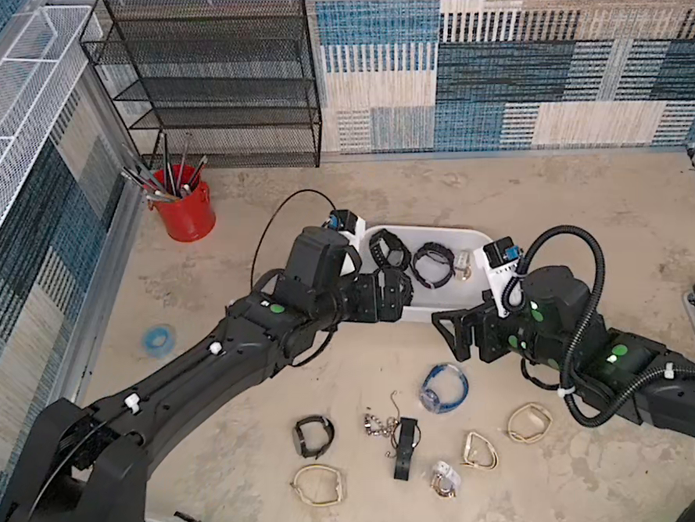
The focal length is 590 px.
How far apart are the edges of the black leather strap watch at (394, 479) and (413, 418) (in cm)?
8.8
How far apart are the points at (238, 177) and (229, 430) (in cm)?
51.5
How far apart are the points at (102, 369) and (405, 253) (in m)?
0.53
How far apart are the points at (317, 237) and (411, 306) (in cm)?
34.7
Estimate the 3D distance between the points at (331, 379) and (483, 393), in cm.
23.7
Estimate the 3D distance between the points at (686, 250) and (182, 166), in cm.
92.4
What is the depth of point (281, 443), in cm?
87.2
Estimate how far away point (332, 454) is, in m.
0.86
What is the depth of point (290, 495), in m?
0.82
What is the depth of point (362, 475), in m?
0.85
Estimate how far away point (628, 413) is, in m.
0.60
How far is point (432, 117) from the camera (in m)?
1.21
